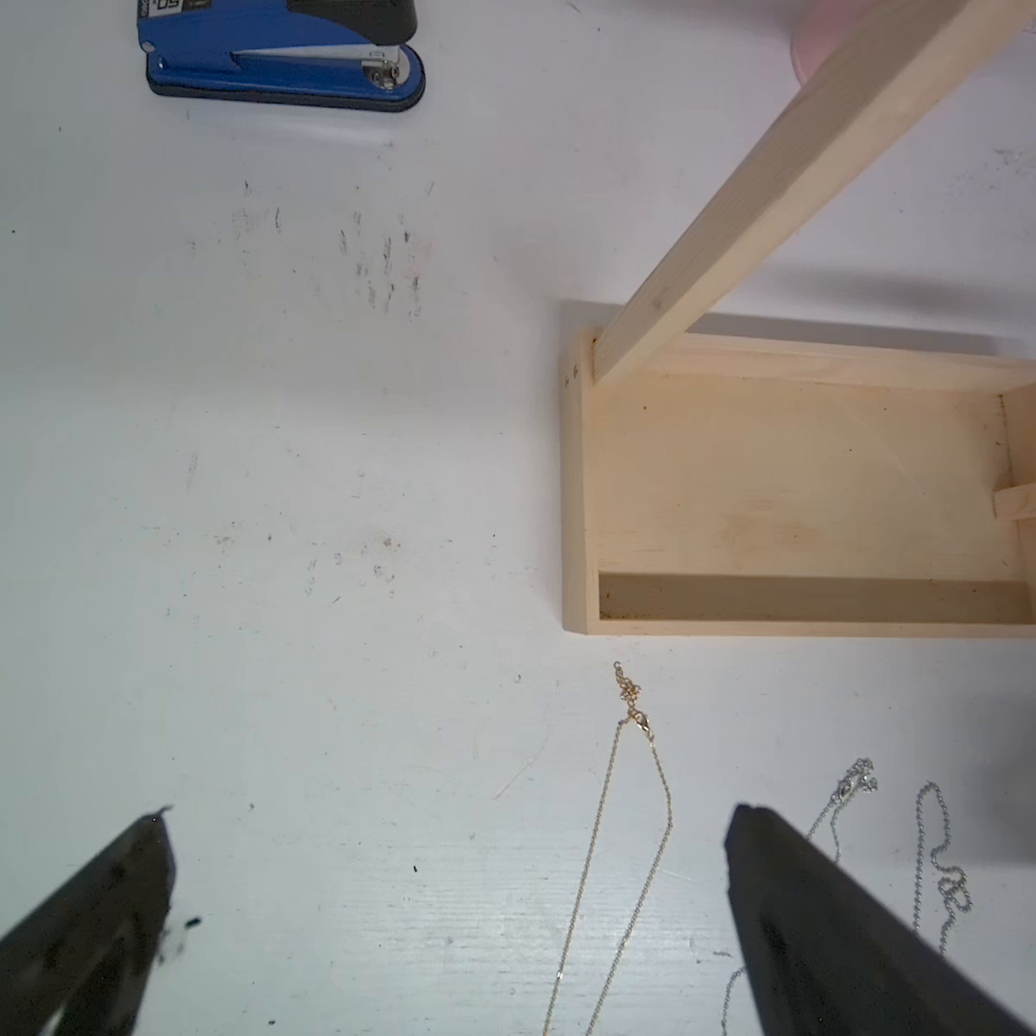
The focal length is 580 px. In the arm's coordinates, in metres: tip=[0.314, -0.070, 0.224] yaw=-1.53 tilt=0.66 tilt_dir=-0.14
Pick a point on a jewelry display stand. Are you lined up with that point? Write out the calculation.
Jewelry display stand: at (800, 487)
Where the gripper would land if lowered straight down: (403, 690)
Error right in the picture ≈ 0.234 m
Error up in the picture ≈ 0.106 m
Picture right, in the arm's axes = (cos(yaw), sin(yaw)) = (cos(-1.53), sin(-1.53)) = (0.041, -0.999)
Picture up, in the arm's axes = (-sin(yaw), cos(yaw)) = (0.999, 0.041)
Move = error right × picture right + error up × picture up = 0.234 × (0.041, -0.999) + 0.106 × (0.999, 0.041) = (0.115, -0.229) m
Target = tip + move = (0.314, -0.070) + (0.115, -0.229) = (0.429, -0.299) m
Length of the move = √(0.115² + (-0.229)²) = 0.256 m
Lined up (within 0.02 m)? 0.256 ≥ 0.02, so no
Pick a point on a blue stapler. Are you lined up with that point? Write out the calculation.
Blue stapler: at (288, 52)
Where the gripper would land if lowered straight down: (403, 690)
Error right in the picture ≈ -0.070 m
Error up in the picture ≈ 0.331 m
Picture right, in the arm's axes = (cos(yaw), sin(yaw)) = (cos(-1.53), sin(-1.53)) = (0.041, -0.999)
Picture up, in the arm's axes = (-sin(yaw), cos(yaw)) = (0.999, 0.041)
Move = error right × picture right + error up × picture up = -0.070 × (0.041, -0.999) + 0.331 × (0.999, 0.041) = (0.328, 0.084) m
Target = tip + move = (0.314, -0.070) + (0.328, 0.084) = (0.642, 0.014) m
Length of the move = √(0.328² + 0.084²) = 0.339 m
Lined up (within 0.02 m)? 0.339 ≥ 0.02, so no
